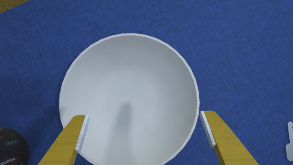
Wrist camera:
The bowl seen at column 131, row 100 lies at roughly 252 millimetres from the camera.
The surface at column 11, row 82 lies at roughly 252 millimetres from the camera.
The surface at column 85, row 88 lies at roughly 237 millimetres from the camera.
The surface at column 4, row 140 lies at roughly 204 millimetres from the camera.
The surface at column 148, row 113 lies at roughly 250 millimetres from the camera.
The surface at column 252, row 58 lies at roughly 274 millimetres from the camera.
